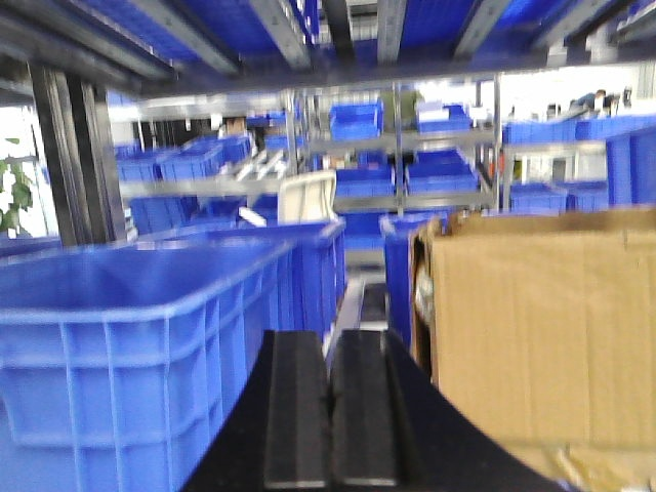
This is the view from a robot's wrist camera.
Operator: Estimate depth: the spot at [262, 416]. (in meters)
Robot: 0.087
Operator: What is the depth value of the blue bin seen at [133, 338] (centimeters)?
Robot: 29.0
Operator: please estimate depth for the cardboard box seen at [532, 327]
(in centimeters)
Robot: 37.6
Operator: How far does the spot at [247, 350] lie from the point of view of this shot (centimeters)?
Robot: 44.2
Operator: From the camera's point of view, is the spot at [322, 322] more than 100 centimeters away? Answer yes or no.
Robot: No.
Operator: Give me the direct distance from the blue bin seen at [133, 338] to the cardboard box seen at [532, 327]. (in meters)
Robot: 0.274
